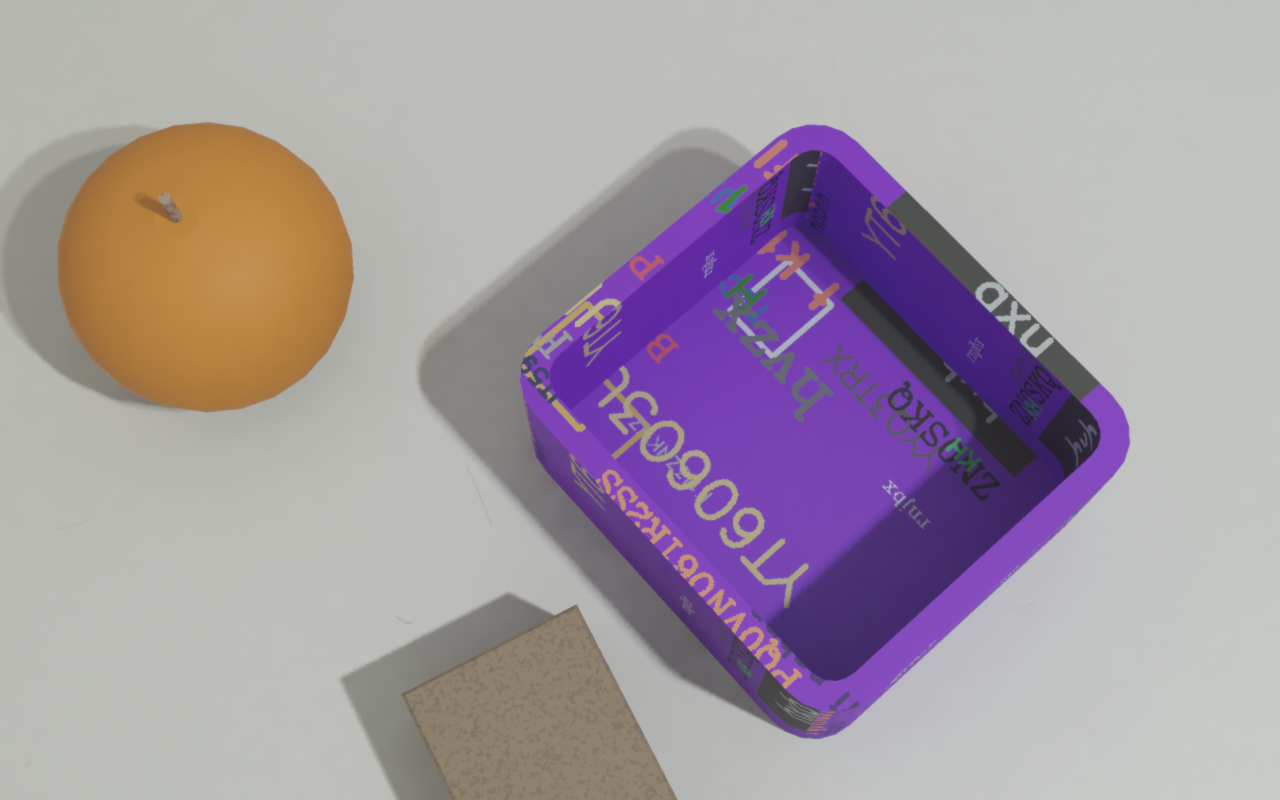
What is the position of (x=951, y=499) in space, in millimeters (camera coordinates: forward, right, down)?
(428, 71, 23)

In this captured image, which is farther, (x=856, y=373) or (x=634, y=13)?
(x=634, y=13)

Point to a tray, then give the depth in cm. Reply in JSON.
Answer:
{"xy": [817, 427], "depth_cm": 43.3}

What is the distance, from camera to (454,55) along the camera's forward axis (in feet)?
1.519

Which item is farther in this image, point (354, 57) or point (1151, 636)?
point (354, 57)

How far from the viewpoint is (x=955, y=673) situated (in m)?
0.419

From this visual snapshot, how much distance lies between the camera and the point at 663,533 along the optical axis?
381 millimetres

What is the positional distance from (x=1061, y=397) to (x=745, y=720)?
0.324 ft

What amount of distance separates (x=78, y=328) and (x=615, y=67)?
0.145 metres

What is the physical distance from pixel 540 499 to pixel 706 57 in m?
0.118

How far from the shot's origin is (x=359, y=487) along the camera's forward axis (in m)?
0.432

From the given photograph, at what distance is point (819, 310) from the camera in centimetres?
44.1

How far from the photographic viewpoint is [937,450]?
43.1 centimetres

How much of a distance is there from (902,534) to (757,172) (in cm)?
8.9

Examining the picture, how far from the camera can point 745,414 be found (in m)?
0.433

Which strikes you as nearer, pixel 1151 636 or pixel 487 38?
pixel 1151 636

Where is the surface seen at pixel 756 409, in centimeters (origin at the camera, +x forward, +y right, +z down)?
(43.4, 2.7, 0.2)

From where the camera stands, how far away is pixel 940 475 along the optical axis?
1.408 feet
